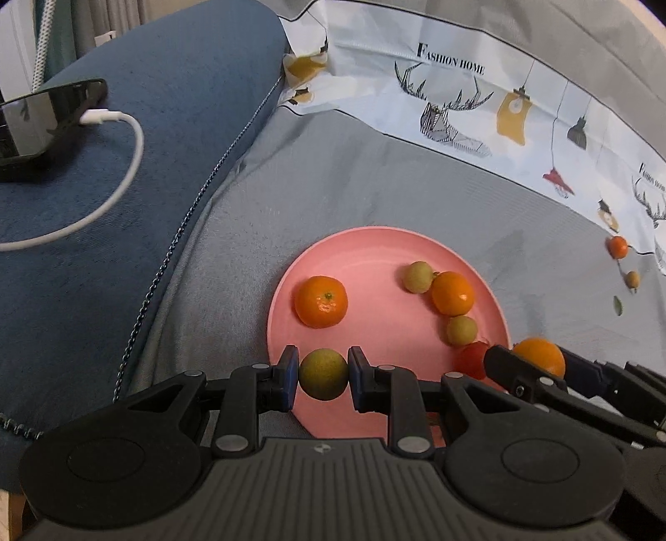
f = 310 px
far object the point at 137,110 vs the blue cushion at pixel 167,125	blue cushion at pixel 167,125
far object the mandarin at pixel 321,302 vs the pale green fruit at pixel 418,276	pale green fruit
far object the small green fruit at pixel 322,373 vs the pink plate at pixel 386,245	pink plate
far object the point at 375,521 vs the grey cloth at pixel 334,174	grey cloth at pixel 334,174
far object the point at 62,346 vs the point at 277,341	point at 277,341
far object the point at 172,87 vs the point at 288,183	point at 288,183
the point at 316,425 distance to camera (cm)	18.6
